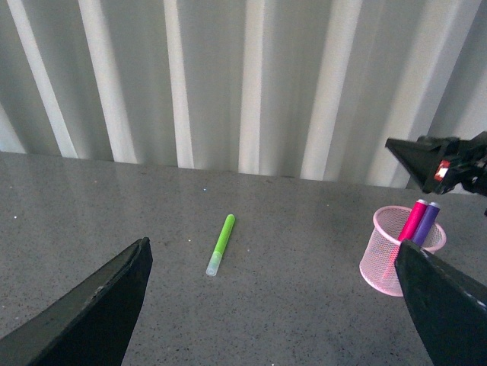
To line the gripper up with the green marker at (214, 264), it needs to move 51 mm left.
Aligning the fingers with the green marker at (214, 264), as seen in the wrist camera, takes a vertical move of 253 mm down.
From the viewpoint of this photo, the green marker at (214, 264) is 447 mm away.
